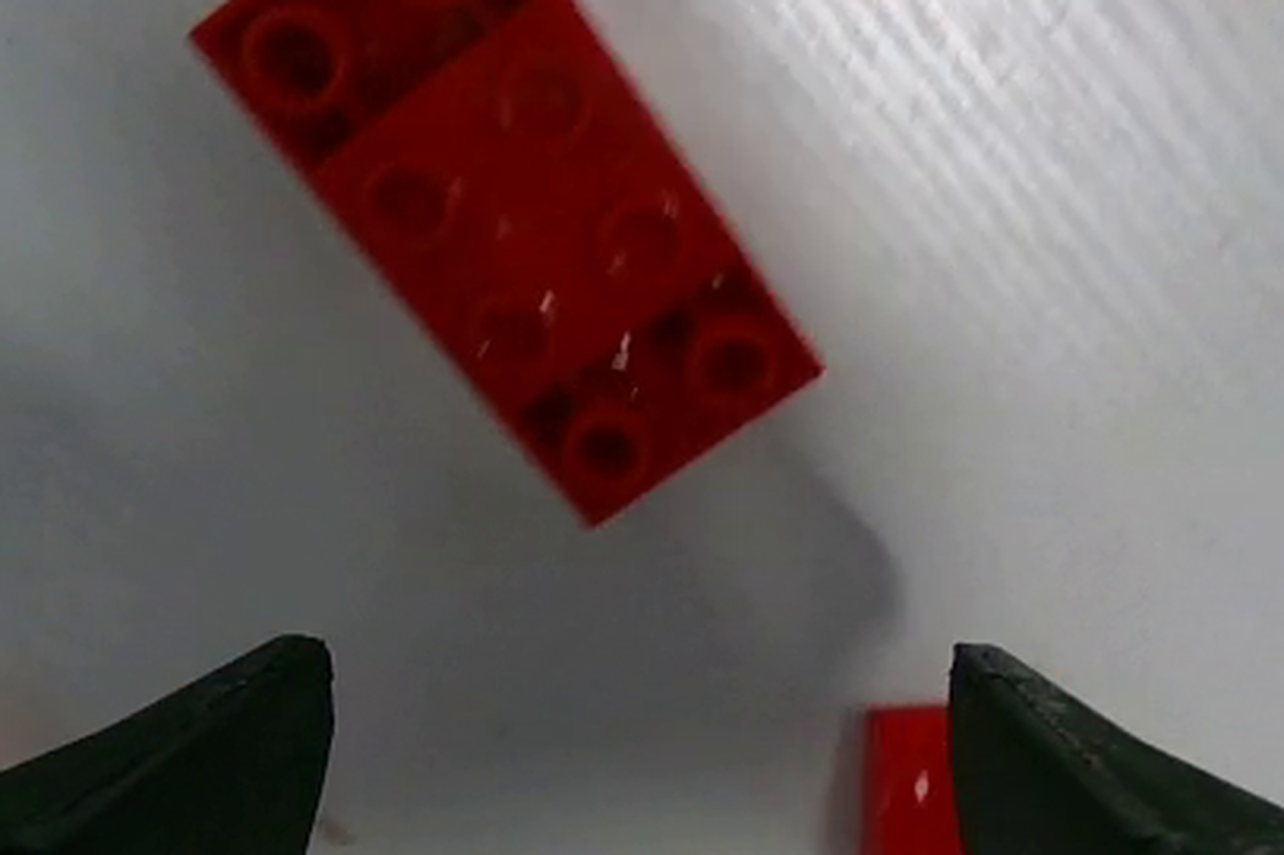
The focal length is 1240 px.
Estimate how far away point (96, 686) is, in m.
0.163
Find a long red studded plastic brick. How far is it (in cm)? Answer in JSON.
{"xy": [503, 171], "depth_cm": 12.0}
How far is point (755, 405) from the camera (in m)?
0.133
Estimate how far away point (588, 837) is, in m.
0.180
